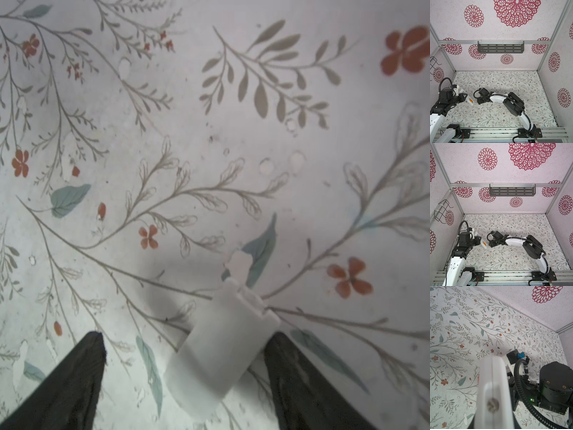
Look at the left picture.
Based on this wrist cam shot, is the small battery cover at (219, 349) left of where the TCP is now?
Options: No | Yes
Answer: No
